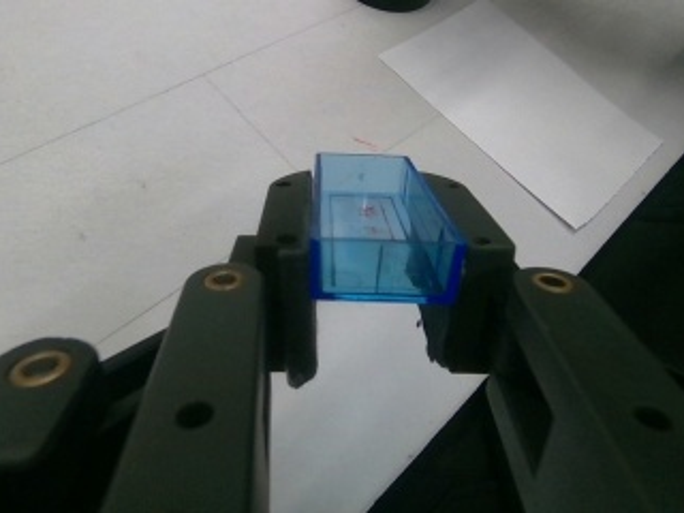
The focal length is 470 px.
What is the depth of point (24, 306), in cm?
17.1
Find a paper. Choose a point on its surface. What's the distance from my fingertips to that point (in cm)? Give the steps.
Where the fingertips would meet: pixel (352, 236), depth ≈ 10.8 cm
Paper: pixel (556, 133), depth ≈ 26.7 cm
Ahead = object depth - fingertip depth = 26.7 - 10.8 = 15.9 cm
Right of the fingertips ≈ 12.6 cm
Down from the fingertips ≈ -6.7 cm
Straight-line distance = √(ahead² + right² + down²) = √(15.9² + 12.6² + (-6.7)²) = 21.4 cm
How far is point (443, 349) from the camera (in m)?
0.093
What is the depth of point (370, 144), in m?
0.238
